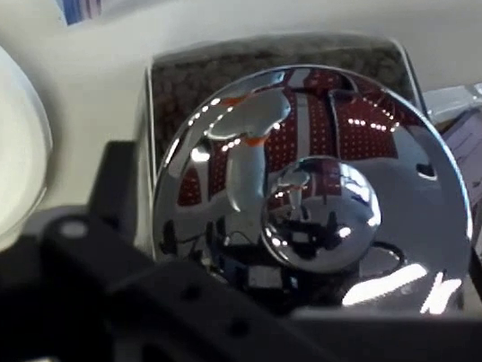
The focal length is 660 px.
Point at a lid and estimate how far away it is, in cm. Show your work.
Position in the image: (312, 192)
Endpoints: (157, 186), (464, 190)
Apparent size = √((464 - 157)² + (190 - 186)²) = 307 px
Physical size ≈ 12.5 cm
Distance = focal length · physical size / apparent size = 660 · 12.5 / 307 = 26.9 cm
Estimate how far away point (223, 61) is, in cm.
31.8
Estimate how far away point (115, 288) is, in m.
0.093
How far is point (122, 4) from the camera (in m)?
0.376
